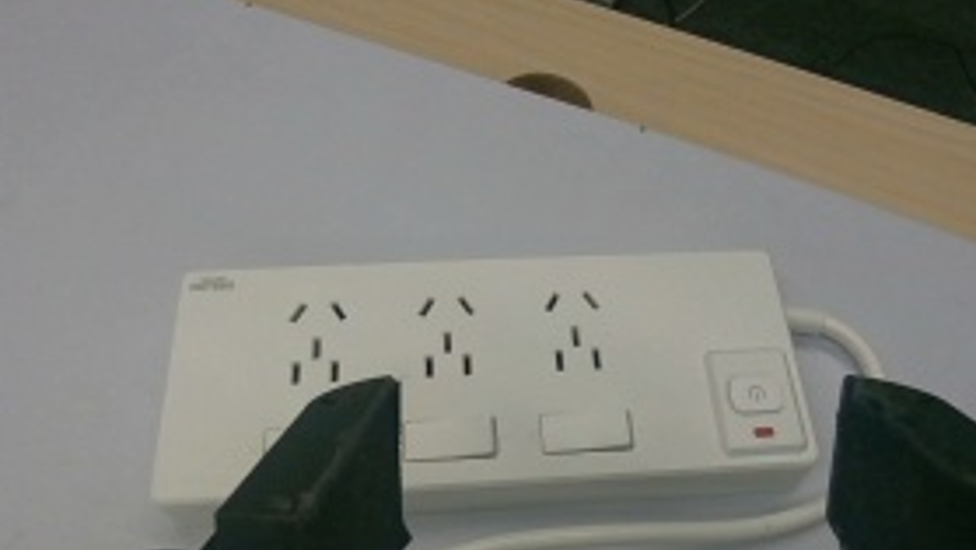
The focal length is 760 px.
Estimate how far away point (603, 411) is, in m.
0.250
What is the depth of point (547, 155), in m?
0.331
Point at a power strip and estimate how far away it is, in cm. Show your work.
Pixel: (596, 376)
Endpoints: (165, 397), (794, 369)
Span in the image = √((794 - 165)² + (397 - 369)²) = 630 px
Actual span ≈ 21.0 cm
Depth = focal length · actual span / span in the image = 760 · 21.0 / 630 = 25.3 cm
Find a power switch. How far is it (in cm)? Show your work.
Pixel: (764, 425)
Endpoints: (747, 352), (767, 452)
Span in the image = √((767 - 747)² + (452 - 352)²) = 102 px
Actual span ≈ 3.6 cm
Depth = focal length · actual span / span in the image = 760 · 3.6 / 102 = 26.8 cm
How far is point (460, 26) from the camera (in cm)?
39.6
